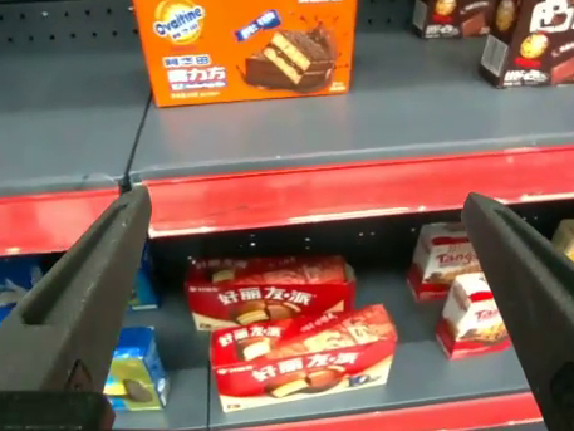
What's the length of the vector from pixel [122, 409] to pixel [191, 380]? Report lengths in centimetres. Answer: 9.8 centimetres
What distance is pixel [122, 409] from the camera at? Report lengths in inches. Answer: 22.2 inches
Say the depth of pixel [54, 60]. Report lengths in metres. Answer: 0.477 metres
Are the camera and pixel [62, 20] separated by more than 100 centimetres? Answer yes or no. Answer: no
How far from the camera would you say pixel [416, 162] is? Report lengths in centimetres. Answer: 31.7 centimetres
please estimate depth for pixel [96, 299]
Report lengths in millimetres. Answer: 87 millimetres
